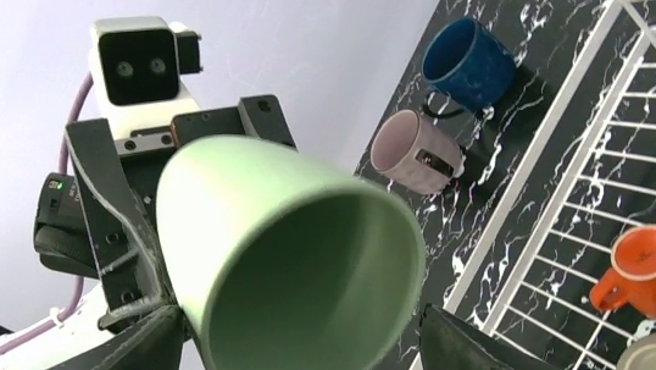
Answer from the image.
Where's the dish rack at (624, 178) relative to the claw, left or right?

right

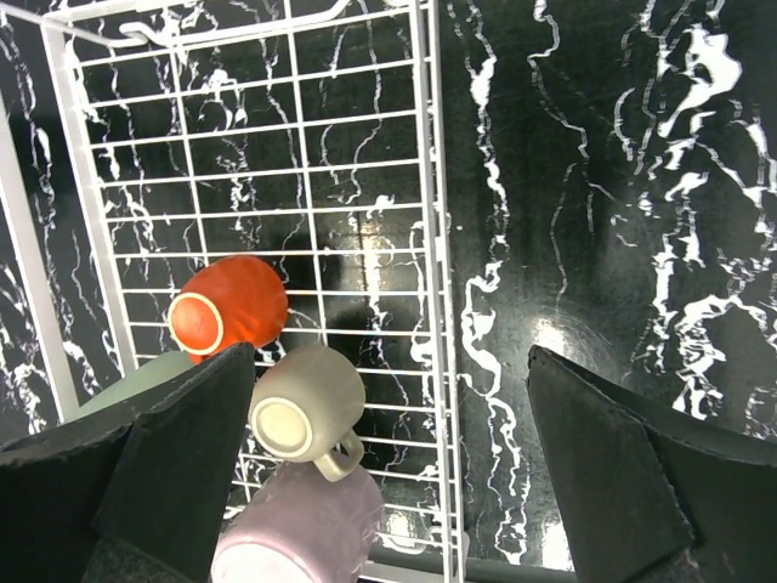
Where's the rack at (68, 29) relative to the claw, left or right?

left

